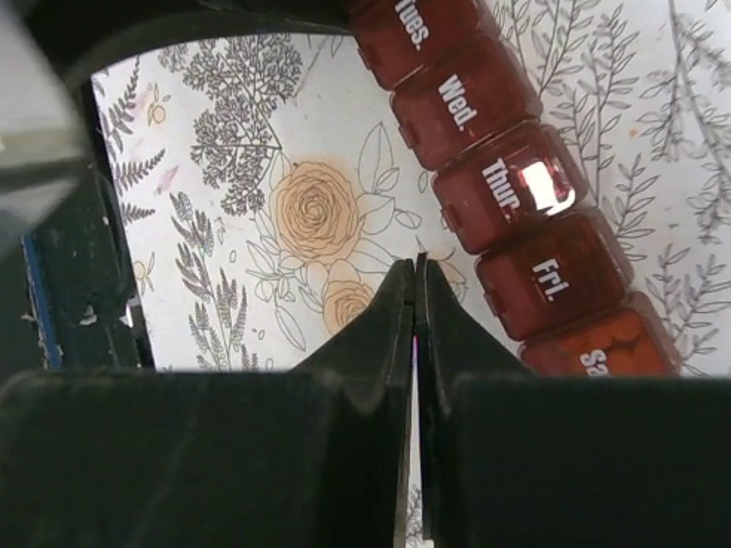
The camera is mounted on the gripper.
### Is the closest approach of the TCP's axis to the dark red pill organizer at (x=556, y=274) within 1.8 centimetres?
no

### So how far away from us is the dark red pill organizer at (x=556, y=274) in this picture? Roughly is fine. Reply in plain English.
Maybe 16 centimetres.

